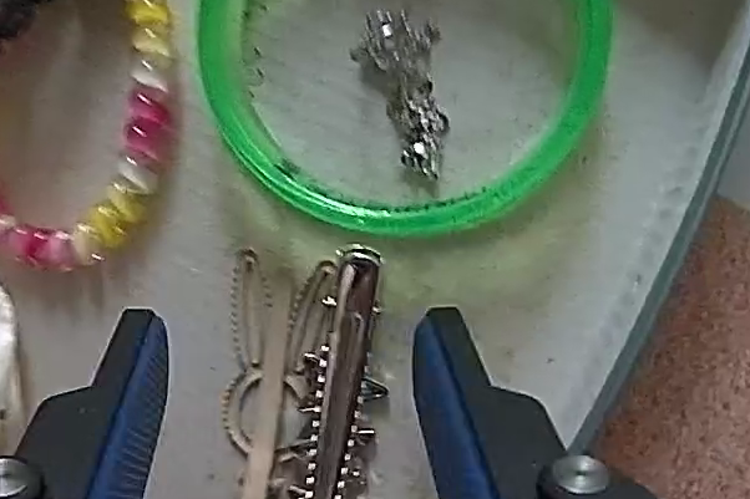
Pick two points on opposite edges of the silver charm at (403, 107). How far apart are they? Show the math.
Physical size ≈ 3.3 cm
Edges: (391, 11), (412, 179)
Size in the image = √((412 - 391)² + (179 - 11)²) = 169 px
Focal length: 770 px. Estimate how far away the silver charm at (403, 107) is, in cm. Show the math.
Distance = focal length × physical size / size in the image = 770 × 3.3 / 169 = 15.0 cm
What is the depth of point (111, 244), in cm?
15.7
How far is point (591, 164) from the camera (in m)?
0.14
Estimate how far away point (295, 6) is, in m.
0.15
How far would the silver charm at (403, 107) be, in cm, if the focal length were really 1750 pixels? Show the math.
Distance = focal length × physical size / size in the image = 1750 × 3.3 / 169 = 34.2 cm
